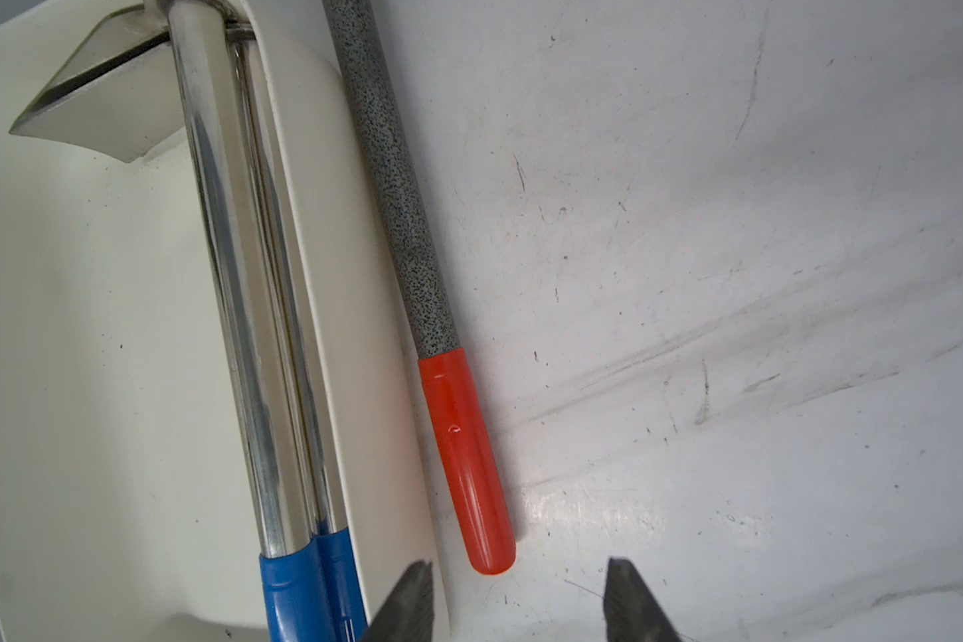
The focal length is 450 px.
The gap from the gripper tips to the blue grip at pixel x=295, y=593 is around 166 millimeters.
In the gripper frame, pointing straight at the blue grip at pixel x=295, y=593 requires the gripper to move down.
